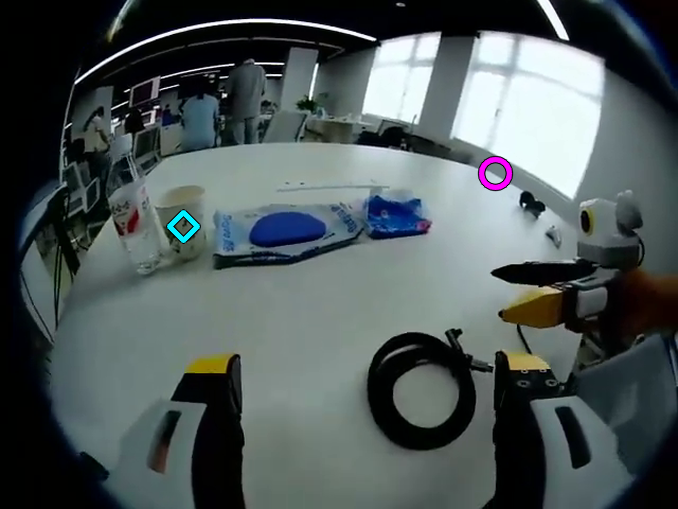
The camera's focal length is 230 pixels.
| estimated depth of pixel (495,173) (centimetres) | 211.6 |
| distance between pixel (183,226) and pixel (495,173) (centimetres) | 279.2 |
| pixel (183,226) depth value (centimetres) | 20.2 |
